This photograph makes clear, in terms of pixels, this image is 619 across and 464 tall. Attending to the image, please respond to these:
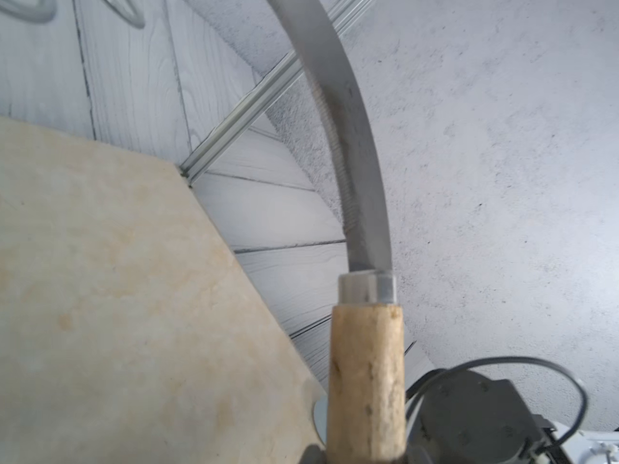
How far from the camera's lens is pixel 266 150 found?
729 mm

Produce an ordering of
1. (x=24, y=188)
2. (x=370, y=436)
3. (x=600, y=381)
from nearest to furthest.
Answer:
(x=370, y=436) < (x=24, y=188) < (x=600, y=381)

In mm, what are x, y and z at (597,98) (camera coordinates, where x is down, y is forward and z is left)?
(-221, 527, -505)

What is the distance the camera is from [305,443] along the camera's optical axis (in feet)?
1.69

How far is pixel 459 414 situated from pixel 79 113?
62.7 cm

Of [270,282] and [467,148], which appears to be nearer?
[467,148]

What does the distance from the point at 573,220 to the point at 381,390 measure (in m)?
0.67

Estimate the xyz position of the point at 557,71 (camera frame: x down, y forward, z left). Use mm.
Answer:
(-269, 551, -444)

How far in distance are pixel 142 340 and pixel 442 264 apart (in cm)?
52.1

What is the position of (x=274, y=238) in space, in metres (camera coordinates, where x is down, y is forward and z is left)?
(0.018, 0.731, 0.070)

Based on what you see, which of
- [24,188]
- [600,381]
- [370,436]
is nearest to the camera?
[370,436]

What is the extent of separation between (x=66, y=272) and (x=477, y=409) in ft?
1.41

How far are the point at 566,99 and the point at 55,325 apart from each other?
2.615 feet

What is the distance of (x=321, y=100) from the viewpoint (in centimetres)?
8.1

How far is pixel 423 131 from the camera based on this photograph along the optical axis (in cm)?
63.4

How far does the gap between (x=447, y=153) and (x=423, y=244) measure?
0.570ft

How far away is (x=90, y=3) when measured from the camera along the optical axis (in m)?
0.48

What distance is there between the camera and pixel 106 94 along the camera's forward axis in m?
0.56

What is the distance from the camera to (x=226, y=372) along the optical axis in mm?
480

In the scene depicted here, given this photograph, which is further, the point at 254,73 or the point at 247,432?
the point at 254,73

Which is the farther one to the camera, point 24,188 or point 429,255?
point 429,255

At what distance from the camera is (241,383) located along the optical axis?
0.49 meters

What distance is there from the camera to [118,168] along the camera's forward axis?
0.57 meters
